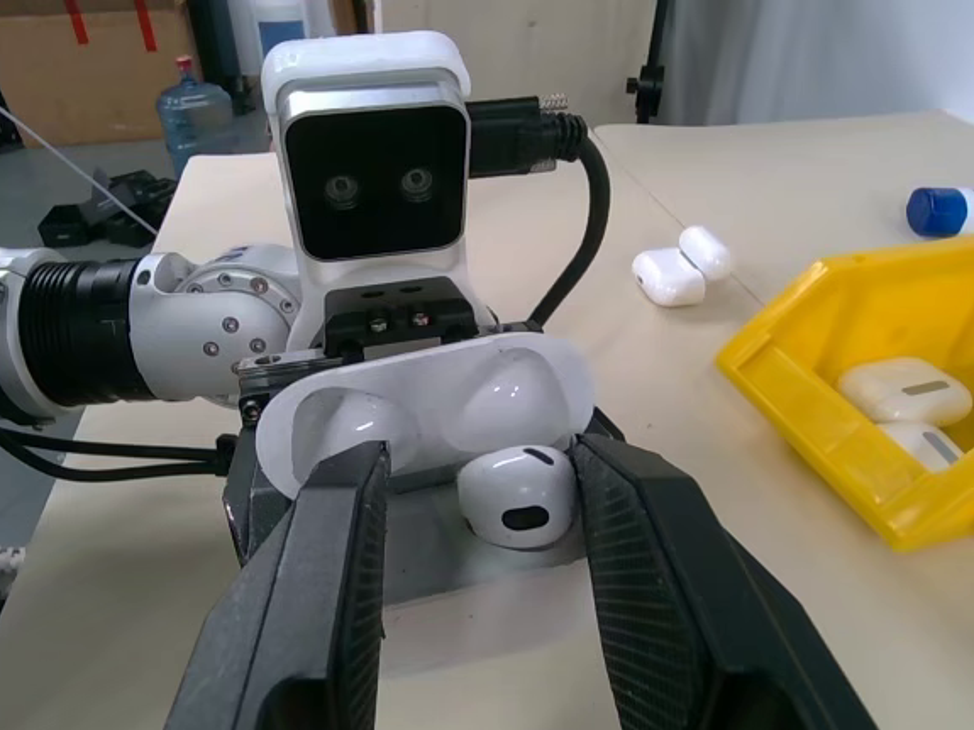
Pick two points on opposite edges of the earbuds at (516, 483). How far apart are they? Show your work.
True size ≈ 1.6 cm
Opposite edges: (516, 447), (516, 549)
Apparent size = 549 − 447 = 102 px
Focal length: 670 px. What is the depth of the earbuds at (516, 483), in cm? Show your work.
Distance = focal length × true size ÷ apparent size = 670 × 1.6 ÷ 102 = 10.5 cm
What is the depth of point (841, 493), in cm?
26.8
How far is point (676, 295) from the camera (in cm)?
39.6
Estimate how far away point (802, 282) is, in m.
0.297
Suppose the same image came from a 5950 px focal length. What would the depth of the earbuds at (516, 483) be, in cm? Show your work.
Distance = focal length × true size ÷ apparent size = 5950 × 1.6 ÷ 102 = 93.3 cm
